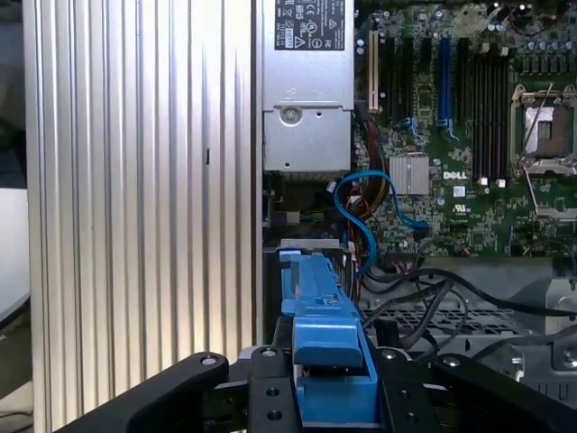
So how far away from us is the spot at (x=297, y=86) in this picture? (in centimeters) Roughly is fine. That's 26 cm.
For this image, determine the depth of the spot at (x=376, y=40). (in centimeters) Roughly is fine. About 39 cm from the camera.
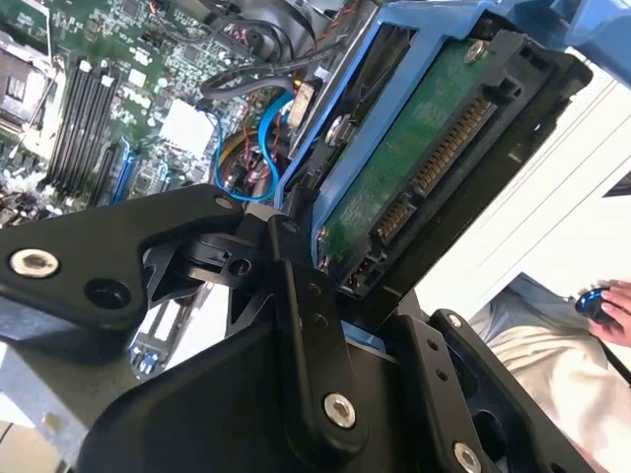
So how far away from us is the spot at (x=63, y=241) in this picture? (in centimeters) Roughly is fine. That's 7 cm.
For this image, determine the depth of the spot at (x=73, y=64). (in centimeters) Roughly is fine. About 36 cm from the camera.
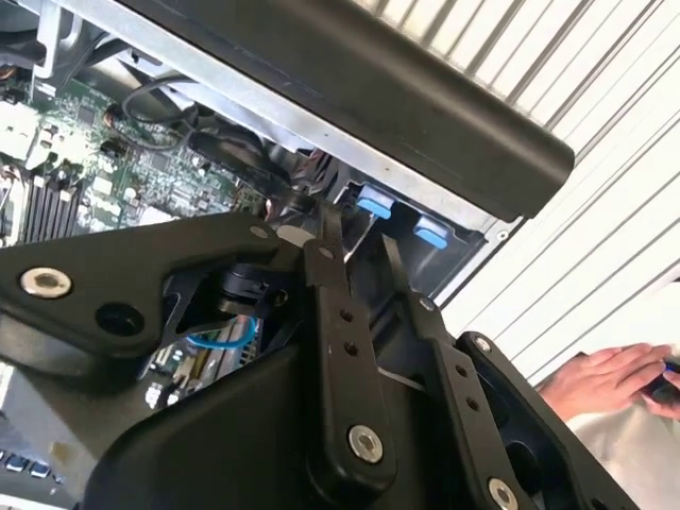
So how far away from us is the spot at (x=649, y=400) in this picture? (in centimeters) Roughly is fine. That's 62 cm.
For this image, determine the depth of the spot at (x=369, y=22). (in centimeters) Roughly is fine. About 15 cm from the camera.
